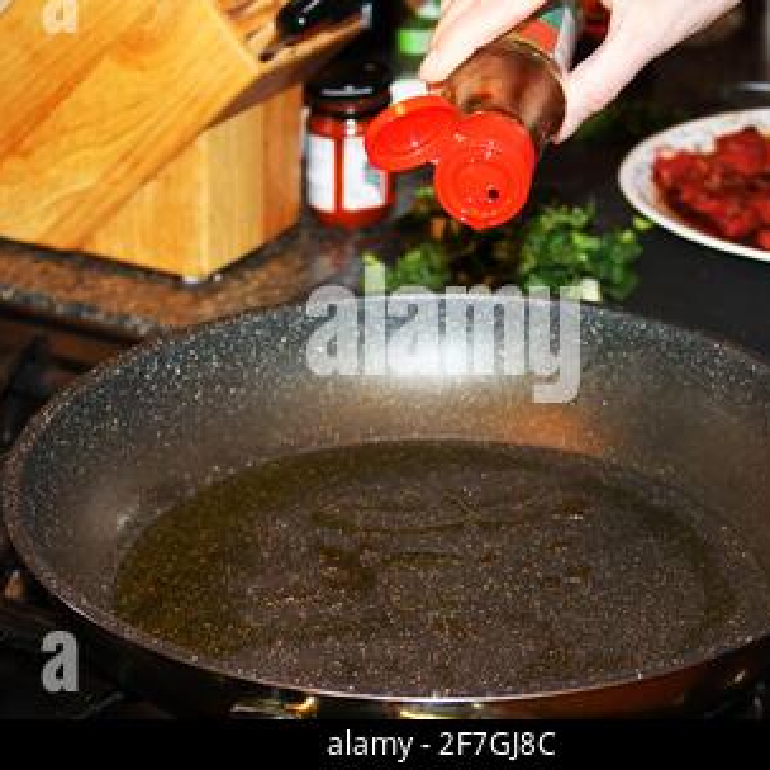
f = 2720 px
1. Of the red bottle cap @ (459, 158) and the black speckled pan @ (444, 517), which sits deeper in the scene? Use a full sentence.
Between the black speckled pan @ (444, 517) and the red bottle cap @ (459, 158), the one that lies farther from the camera is the black speckled pan.
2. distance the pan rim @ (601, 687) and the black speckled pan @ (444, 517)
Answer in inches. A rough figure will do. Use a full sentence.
As the crow flies, the pan rim @ (601, 687) to the black speckled pan @ (444, 517) is 8 in.
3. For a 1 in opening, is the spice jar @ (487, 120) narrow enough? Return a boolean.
false
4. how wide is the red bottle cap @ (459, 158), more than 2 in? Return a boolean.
false
